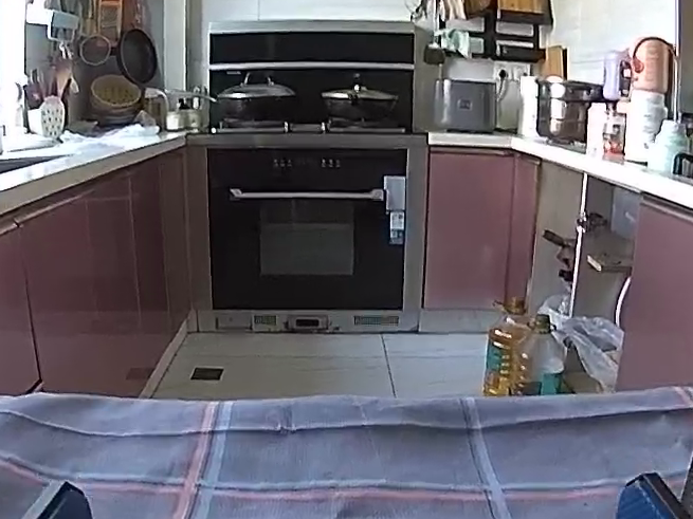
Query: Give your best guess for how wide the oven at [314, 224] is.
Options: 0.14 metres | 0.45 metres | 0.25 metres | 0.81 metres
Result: 0.81 metres
